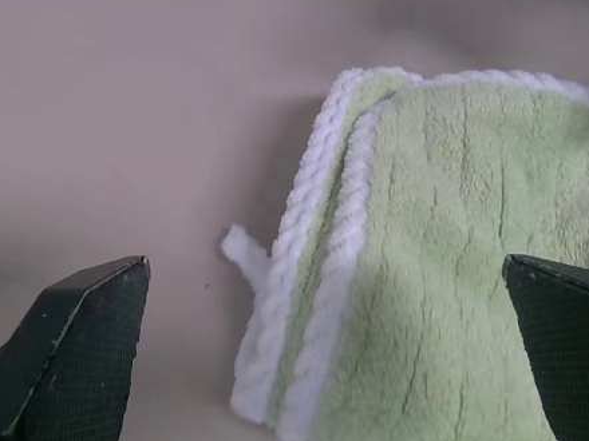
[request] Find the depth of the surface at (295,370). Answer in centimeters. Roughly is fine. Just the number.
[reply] 13
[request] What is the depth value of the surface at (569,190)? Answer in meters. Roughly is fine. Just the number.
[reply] 0.18
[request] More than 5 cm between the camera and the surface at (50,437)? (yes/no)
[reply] Yes.
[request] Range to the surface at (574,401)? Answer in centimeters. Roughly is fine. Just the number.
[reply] 8
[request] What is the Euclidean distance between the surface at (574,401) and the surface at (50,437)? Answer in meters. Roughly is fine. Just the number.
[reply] 0.07
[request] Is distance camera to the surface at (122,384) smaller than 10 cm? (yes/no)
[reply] Yes.
